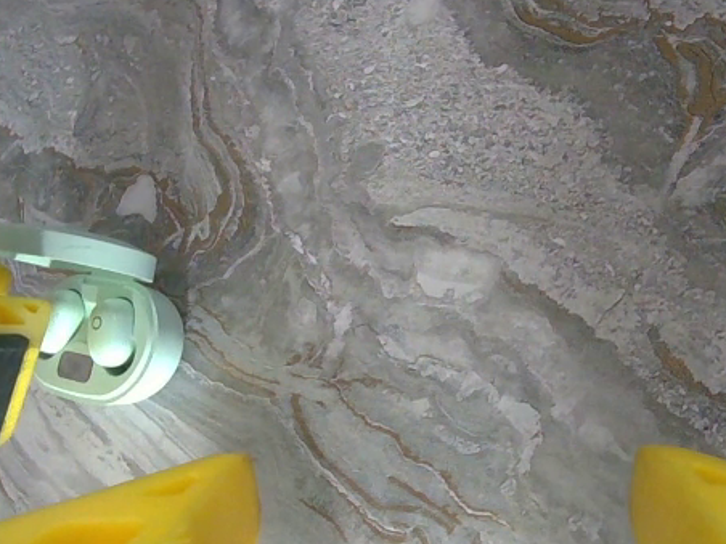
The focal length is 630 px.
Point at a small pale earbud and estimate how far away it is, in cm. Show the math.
Location: (111, 321)
Edge pixels: (110, 299), (110, 366)
Apparent size = 366 - 299 = 67 px
Physical size ~ 2.1 cm
Distance from the camera = focal length * physical size / apparent size = 630 * 2.1 / 67 = 19.7 cm
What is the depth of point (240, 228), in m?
0.214
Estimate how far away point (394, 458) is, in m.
0.171
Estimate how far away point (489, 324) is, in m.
0.171
